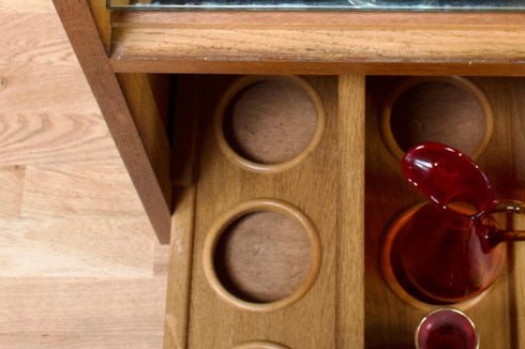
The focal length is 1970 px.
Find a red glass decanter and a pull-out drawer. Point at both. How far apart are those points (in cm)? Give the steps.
Red glass decanter: at (452, 228), depth ≈ 131.6 cm
Pull-out drawer: at (329, 308), depth ≈ 138.2 cm
Difference in the image plane ≈ 10.4 cm
Depth difference = 138.2 - 131.6 = 6.6 cm
Distance = sqrt(difference in the image plane^2 + depth difference^2) = sqrt(10.4^2 + 6.6^2) = 12.3 cm
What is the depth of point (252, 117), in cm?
145.8
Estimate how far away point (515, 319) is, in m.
1.372
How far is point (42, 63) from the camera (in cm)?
161.2
